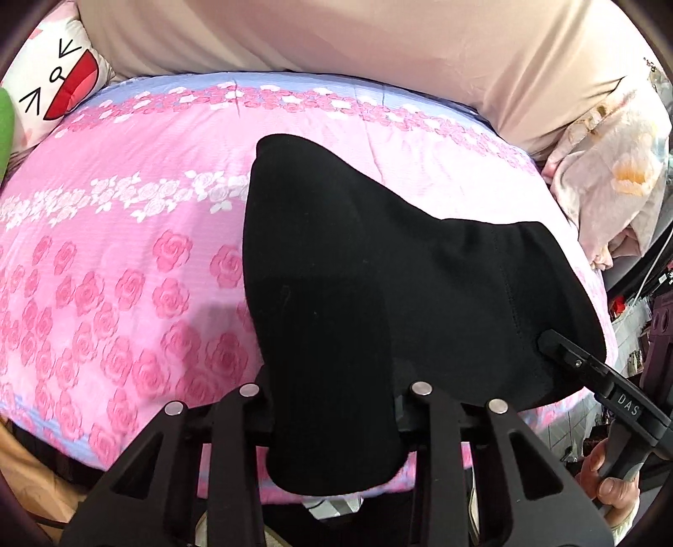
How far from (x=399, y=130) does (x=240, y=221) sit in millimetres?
328

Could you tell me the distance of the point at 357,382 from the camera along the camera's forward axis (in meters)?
0.074

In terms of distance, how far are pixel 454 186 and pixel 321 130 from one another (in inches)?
8.11

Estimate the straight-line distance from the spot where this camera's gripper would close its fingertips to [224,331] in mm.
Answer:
83

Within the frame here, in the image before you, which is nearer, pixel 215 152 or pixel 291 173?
pixel 291 173

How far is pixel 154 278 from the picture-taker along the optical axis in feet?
0.548

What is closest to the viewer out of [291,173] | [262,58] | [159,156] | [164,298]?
[291,173]

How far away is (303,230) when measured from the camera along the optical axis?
10.9 cm

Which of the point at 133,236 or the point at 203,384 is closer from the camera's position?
the point at 203,384

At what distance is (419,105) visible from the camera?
1.557ft

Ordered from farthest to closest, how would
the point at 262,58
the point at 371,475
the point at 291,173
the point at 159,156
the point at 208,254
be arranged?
the point at 262,58 > the point at 159,156 > the point at 208,254 > the point at 291,173 > the point at 371,475

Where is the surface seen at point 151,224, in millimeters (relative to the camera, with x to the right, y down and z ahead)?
(-167, -45, 190)

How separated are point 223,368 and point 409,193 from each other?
264 millimetres

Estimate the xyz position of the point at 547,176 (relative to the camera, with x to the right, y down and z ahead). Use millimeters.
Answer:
(593, -269, 501)

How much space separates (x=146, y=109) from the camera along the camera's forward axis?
0.962 feet

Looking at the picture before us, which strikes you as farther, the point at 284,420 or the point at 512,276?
the point at 512,276

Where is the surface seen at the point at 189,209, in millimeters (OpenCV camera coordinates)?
(-135, -60, 208)

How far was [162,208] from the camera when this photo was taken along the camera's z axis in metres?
0.201

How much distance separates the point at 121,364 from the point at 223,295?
0.097 meters

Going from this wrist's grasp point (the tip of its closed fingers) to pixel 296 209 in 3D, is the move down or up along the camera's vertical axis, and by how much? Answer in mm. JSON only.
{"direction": "up", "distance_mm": 65}

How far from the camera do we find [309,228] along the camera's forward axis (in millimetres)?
110

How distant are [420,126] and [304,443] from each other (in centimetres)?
51.7

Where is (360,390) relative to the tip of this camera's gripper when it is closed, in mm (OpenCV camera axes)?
(8, 1, -57)

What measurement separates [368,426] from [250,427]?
0.117ft

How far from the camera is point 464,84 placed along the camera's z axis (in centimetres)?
41.5

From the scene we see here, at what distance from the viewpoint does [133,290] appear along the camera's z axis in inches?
6.19

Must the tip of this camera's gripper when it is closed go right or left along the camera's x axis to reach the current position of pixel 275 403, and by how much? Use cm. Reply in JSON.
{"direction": "left", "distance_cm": 1.8}
